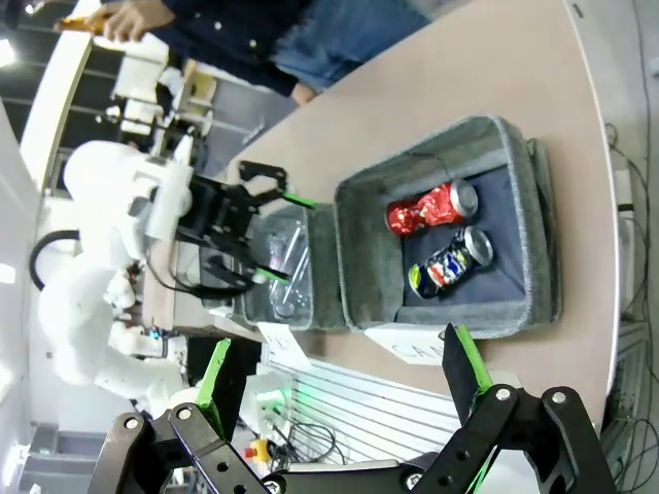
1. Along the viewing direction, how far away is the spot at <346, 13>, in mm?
726 mm, roughly.
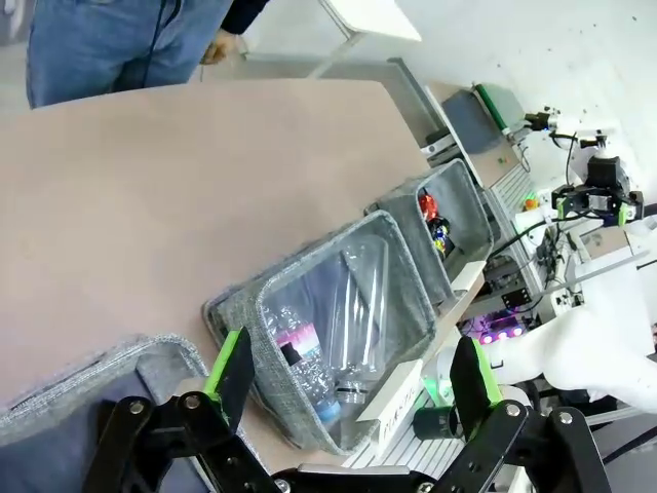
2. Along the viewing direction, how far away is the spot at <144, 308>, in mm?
369 mm, roughly.
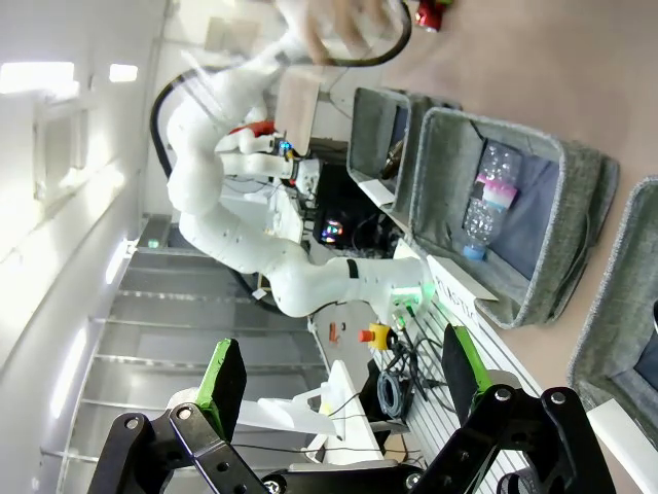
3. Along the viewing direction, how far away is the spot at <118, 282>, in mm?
4059 mm, roughly.
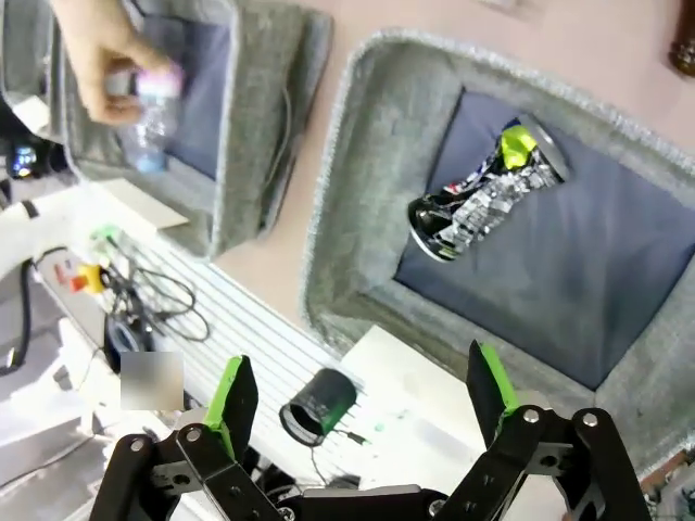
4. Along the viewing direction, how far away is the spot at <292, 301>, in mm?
397 mm, roughly.
